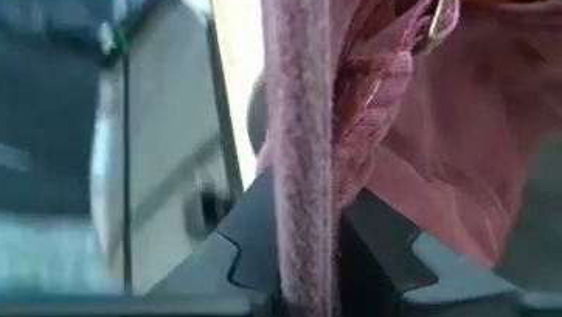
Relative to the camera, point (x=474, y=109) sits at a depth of 17 centimetres.
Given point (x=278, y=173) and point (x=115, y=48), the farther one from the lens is point (x=115, y=48).
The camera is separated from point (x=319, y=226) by 7 centimetres.
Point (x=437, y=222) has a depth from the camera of 17 centimetres.
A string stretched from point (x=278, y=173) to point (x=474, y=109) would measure 13 centimetres.
